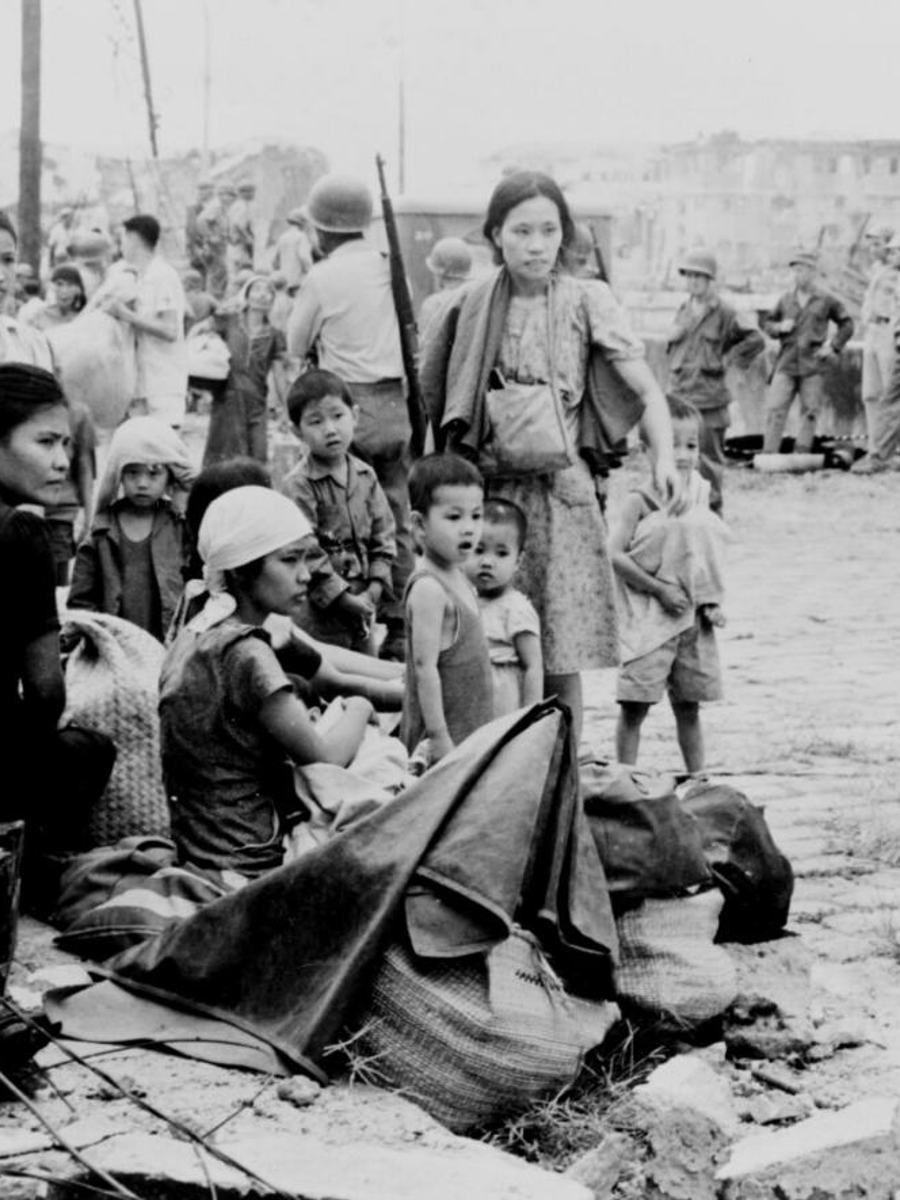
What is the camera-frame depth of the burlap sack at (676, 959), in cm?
464.5
